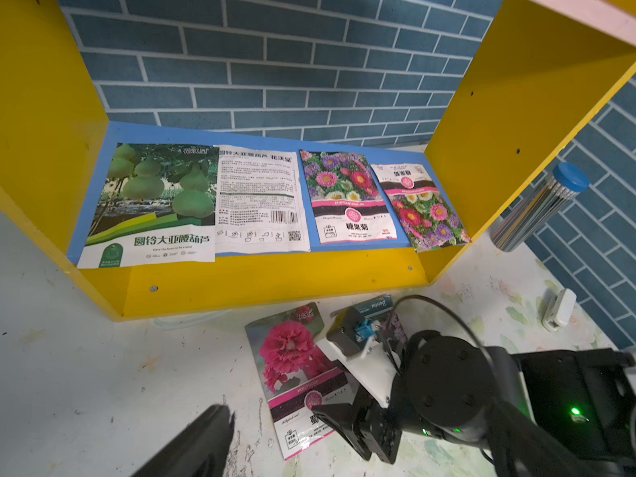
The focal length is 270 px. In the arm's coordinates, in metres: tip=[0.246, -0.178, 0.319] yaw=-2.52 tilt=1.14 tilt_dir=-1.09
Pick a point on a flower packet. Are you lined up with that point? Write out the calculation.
Flower packet: pixel (301, 379)
Going straight down, the gripper lands at: (283, 453)
Error right in the image ≈ 0.012 m
Error up in the image ≈ 0.080 m
Image right, in the arm's axes = (cos(yaw), sin(yaw)) = (cos(-2.52), sin(-2.52)) = (-0.813, -0.582)
Image up, in the arm's axes = (-sin(yaw), cos(yaw)) = (0.582, -0.813)
Move = error right * image right + error up * image up = 0.012 * (-0.813, -0.582) + 0.080 * (0.582, -0.813) = (0.037, -0.072) m
New position = tip + move = (0.246, -0.178) + (0.037, -0.072) = (0.283, -0.250) m
Distance to move = sqrt(0.037^2 + (-0.072)^2) = 0.081 m
Lined up (within 0.02 m)? 0.081 >= 0.02, so no
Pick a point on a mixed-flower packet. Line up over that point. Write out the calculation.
Mixed-flower packet: pixel (432, 227)
Going straight down, the gripper lands at: (283, 453)
Error right in the image ≈ 0.171 m
Error up in the image ≈ 0.265 m
Image right, in the arm's axes = (cos(yaw), sin(yaw)) = (cos(-2.52), sin(-2.52)) = (-0.813, -0.582)
Image up, in the arm's axes = (-sin(yaw), cos(yaw)) = (0.582, -0.813)
Move = error right * image right + error up * image up = 0.171 * (-0.813, -0.582) + 0.265 * (0.582, -0.813) = (0.015, -0.315) m
New position = tip + move = (0.246, -0.178) + (0.015, -0.315) = (0.261, -0.493) m
Distance to move = sqrt(0.015^2 + (-0.315)^2) = 0.315 m
Lined up already (within 0.02 m)? 0.315 >= 0.02, so no
